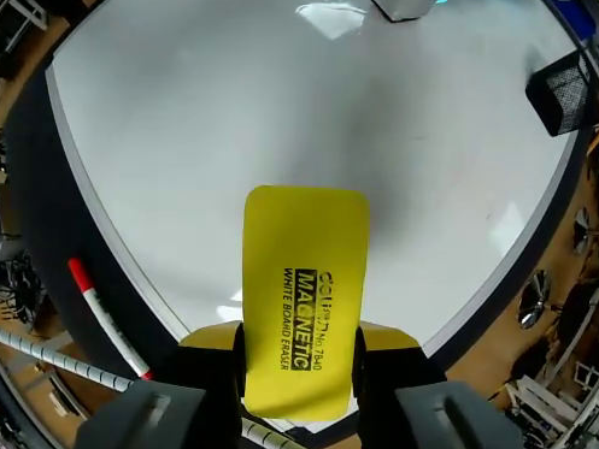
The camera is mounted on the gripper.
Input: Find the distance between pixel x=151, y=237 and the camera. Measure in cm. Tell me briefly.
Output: Pixel x=151, y=237 lies at roughly 18.2 cm from the camera.
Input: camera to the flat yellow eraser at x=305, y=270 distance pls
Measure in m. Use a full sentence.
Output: Relative to the camera, the flat yellow eraser at x=305, y=270 sits at a depth of 0.093 m.
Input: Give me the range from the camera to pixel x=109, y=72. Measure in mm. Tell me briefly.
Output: In camera coordinates, pixel x=109, y=72 has a depth of 175 mm.
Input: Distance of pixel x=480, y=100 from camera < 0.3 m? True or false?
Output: true
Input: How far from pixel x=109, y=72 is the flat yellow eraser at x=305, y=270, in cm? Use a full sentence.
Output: A string stretched from the flat yellow eraser at x=305, y=270 to pixel x=109, y=72 would measure 28.0 cm.
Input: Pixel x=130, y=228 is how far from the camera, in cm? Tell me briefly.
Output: The camera sees pixel x=130, y=228 at a depth of 18.1 cm.
